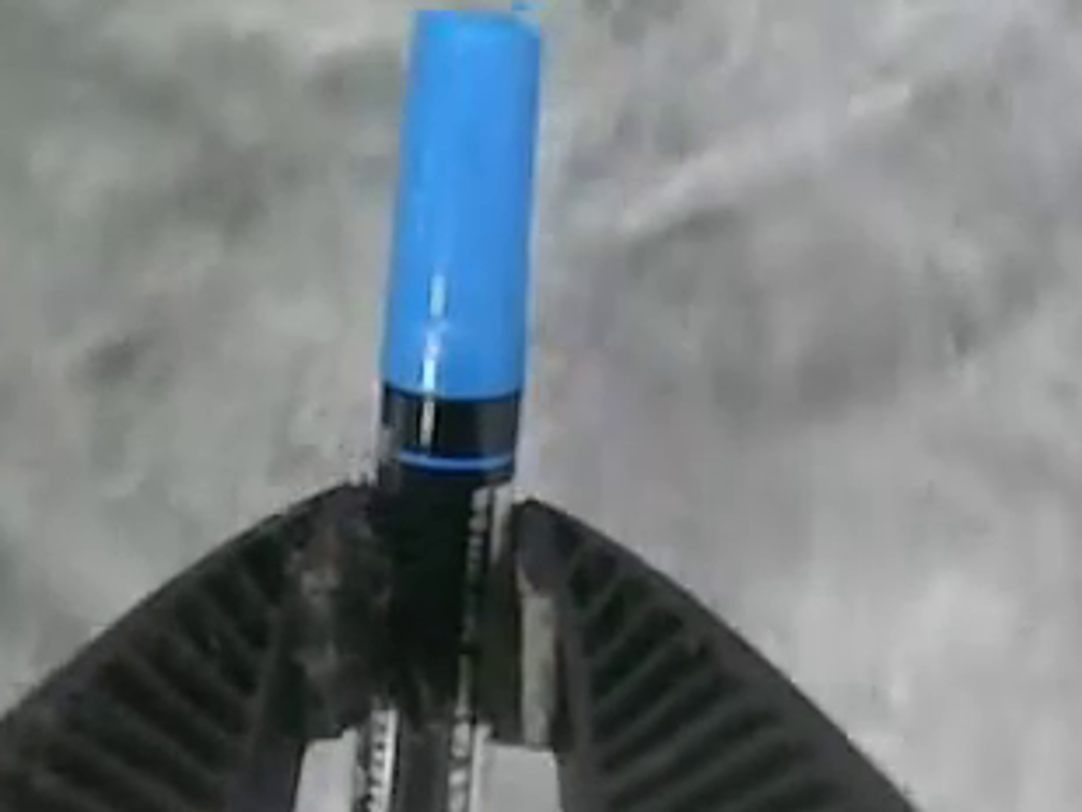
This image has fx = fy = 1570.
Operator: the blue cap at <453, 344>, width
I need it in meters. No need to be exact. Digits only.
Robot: 0.01
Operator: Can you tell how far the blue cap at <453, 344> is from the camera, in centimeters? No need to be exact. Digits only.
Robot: 12
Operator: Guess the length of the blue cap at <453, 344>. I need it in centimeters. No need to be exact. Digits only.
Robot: 3
